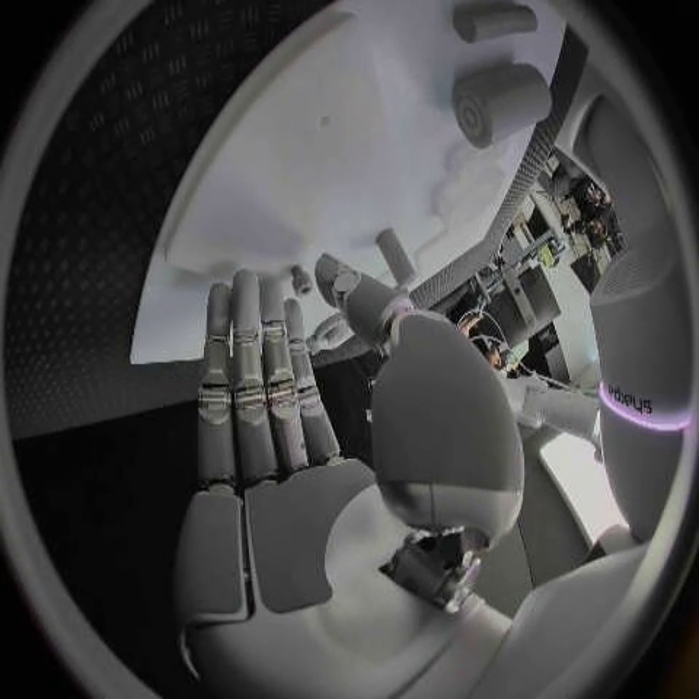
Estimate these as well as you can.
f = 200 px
The photo places the spot at pixel (344,239) at a depth of fourteen centimetres.
Relative to the camera, the spot at pixel (331,210) sits at a depth of eleven centimetres.
The depth of the spot at pixel (513,313) is one hundred three centimetres.
The photo places the spot at pixel (172,318) at a depth of ten centimetres.
The distance between the camera and the spot at pixel (463,201) comes out to sixteen centimetres.
The segment joining the spot at pixel (433,236) and the spot at pixel (331,210) has a length of sixteen centimetres.
The depth of the spot at pixel (433,236) is twenty-one centimetres.
The depth of the spot at pixel (452,241) is twenty-five centimetres.
